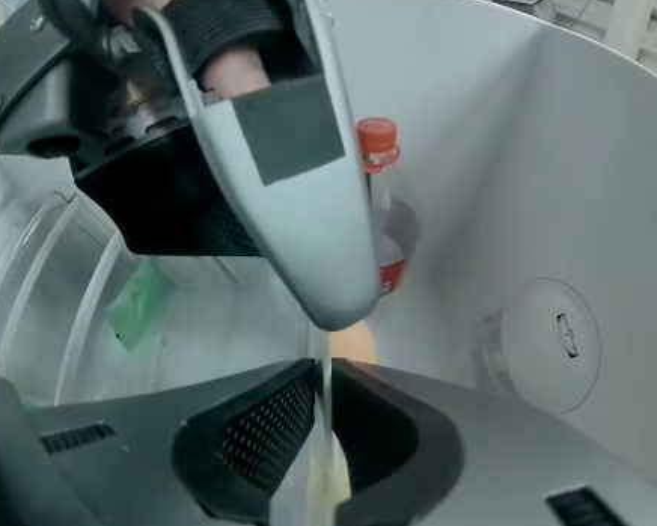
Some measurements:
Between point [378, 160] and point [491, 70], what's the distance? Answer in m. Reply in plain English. About 0.152 m, straight-line.
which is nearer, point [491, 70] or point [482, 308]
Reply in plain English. Point [491, 70], I think.
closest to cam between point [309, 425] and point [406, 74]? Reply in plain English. Closer: point [309, 425]
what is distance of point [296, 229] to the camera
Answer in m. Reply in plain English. That's 0.060 m.
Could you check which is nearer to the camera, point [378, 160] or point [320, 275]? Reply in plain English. Point [320, 275] is the nearer one.
